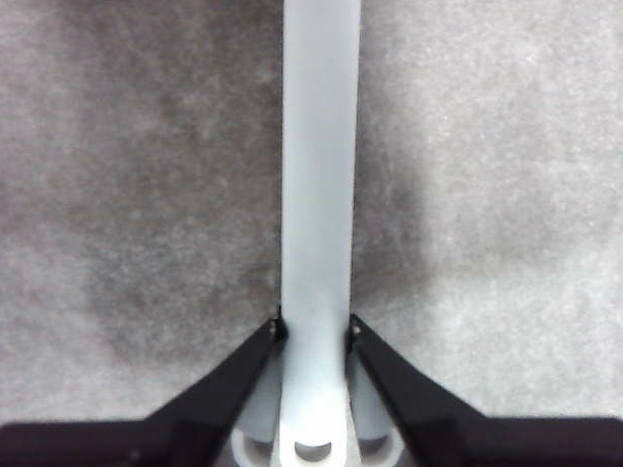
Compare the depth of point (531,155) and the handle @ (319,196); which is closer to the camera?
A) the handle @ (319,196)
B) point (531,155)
A
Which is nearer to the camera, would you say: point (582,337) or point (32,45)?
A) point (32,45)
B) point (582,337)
A
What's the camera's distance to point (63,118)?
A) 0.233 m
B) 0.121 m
B
